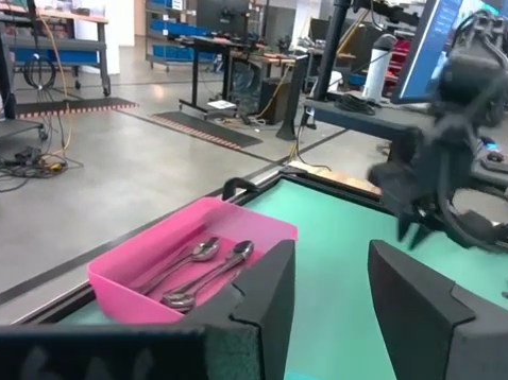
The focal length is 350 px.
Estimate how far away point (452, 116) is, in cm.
40.2
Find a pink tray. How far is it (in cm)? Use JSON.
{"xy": [212, 218], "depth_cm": 62.4}
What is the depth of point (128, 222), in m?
2.234
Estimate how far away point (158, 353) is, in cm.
3.5
